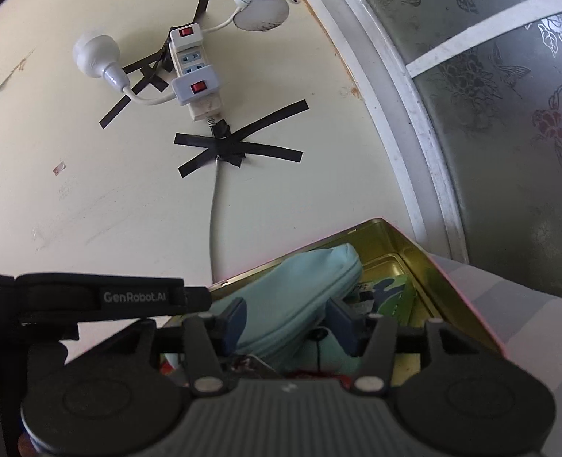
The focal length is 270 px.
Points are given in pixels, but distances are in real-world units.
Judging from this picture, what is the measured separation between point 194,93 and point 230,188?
16.1 cm

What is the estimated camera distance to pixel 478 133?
0.281 meters

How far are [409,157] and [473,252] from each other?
206 millimetres

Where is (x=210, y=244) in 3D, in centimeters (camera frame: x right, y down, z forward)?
(-11.5, 2.5, 43.2)

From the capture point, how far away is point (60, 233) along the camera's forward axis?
391 millimetres

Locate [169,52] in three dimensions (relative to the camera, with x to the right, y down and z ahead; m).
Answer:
(-0.182, -0.288, 0.348)

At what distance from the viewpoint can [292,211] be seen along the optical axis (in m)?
0.443

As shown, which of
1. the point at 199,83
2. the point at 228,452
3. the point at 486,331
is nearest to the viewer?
the point at 228,452

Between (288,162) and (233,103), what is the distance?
135 mm

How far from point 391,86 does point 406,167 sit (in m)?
0.143

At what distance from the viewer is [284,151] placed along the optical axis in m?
0.428

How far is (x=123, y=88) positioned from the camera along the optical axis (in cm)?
32.0

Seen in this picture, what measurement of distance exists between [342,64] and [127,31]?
0.416m

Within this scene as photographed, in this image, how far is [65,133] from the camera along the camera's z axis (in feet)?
1.206

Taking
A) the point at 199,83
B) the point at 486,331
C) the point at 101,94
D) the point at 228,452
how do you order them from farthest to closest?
the point at 101,94
the point at 199,83
the point at 486,331
the point at 228,452

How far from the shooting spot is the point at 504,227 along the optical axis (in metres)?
0.303

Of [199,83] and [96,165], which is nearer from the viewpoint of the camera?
[199,83]

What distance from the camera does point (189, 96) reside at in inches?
13.21

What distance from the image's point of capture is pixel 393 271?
330 mm

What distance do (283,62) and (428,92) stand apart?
0.802ft

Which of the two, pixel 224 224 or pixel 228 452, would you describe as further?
pixel 224 224

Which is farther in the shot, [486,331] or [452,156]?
[452,156]

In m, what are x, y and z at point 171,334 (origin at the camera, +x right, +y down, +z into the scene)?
(-0.038, 0.036, 0.084)
